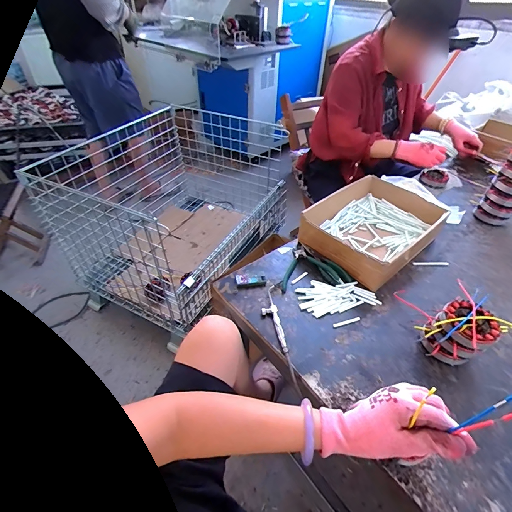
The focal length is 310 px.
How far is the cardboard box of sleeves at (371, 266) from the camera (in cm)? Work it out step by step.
Edges: (298, 240), (447, 211)
True size across the line of sight ~ 39.6 cm
Size in the image = sqrt((447 - 298)**2 + (240 - 211)**2) = 152 px
Distance = focal length * true size / size in the image = 310 * 39.6 / 152 = 80.8 cm
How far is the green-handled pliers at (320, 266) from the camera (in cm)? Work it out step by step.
Edges: (280, 289), (351, 277)
True size across the line of sight ~ 17.1 cm
Size in the image = sqrt((351 - 280)**2 + (289 - 277)**2) = 72 px
Distance = focal length * true size / size in the image = 310 * 17.1 / 72 = 73.6 cm
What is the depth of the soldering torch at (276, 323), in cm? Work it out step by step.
Edges: (276, 284), (285, 355)
True size across the line of sight ~ 14.7 cm
Size in the image = sqrt((285 - 276)**2 + (355 - 284)**2) = 72 px
Distance = focal length * true size / size in the image = 310 * 14.7 / 72 = 63.3 cm
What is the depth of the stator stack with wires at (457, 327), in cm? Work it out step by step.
Edges: (428, 355), (488, 310)
True size across the line of sight ~ 13.5 cm
Size in the image = sqrt((488 - 428)**2 + (355 - 310)**2) = 75 px
Distance = focal length * true size / size in the image = 310 * 13.5 / 75 = 55.8 cm
